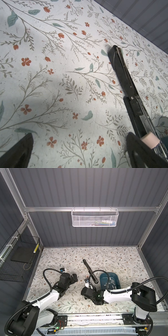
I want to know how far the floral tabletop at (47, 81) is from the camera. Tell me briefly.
The estimated depth of the floral tabletop at (47, 81) from the camera is 17.3 cm.
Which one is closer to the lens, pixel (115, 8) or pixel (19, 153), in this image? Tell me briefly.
Between pixel (115, 8) and pixel (19, 153), the one closer to the camera is pixel (19, 153).
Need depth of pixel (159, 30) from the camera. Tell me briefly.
Looking through the camera, pixel (159, 30) is about 48.3 cm away.
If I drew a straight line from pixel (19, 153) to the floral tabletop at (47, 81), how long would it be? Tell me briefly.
Pixel (19, 153) and the floral tabletop at (47, 81) sit about 11.8 cm from each other.
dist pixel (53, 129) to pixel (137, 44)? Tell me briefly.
Pixel (53, 129) and pixel (137, 44) are 43.7 cm apart.
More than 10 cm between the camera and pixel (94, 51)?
yes
